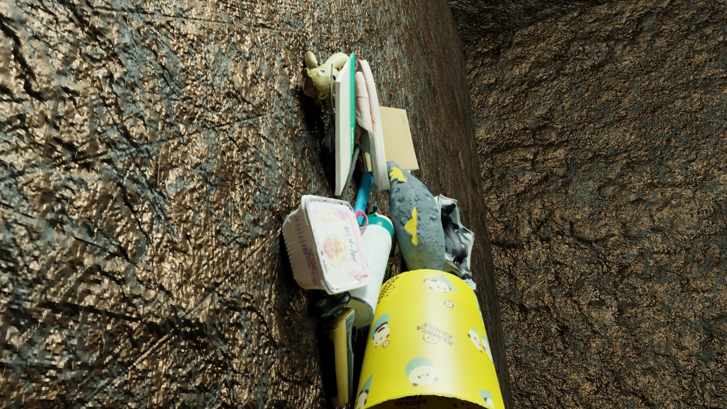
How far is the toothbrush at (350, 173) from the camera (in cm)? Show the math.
Edges: (358, 146), (342, 198)
Physical size across the line of sight ~ 9.9 cm
Size in the image = sqrt((358 - 342)**2 + (198 - 146)**2) = 54 px
Focal length ~ 520 px
Depth = focal length * physical size / size in the image = 520 * 9.9 / 54 = 95.3 cm
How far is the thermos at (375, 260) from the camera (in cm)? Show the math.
Edges: (381, 214), (358, 327)
Physical size across the line of sight ~ 19.8 cm
Size in the image = sqrt((381 - 358)**2 + (327 - 214)**2) = 115 px
Depth = focal length * physical size / size in the image = 520 * 19.8 / 115 = 89.5 cm
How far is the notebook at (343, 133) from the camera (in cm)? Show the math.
Edges: (345, 63), (344, 186)
Physical size across the line of sight ~ 21.5 cm
Size in the image = sqrt((345 - 344)**2 + (186 - 63)**2) = 123 px
Depth = focal length * physical size / size in the image = 520 * 21.5 / 123 = 90.9 cm
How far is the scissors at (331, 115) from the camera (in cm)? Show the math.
Edges: (331, 64), (329, 152)
Physical size across the line of sight ~ 14.6 cm
Size in the image = sqrt((331 - 329)**2 + (152 - 64)**2) = 88 px
Depth = focal length * physical size / size in the image = 520 * 14.6 / 88 = 86.3 cm
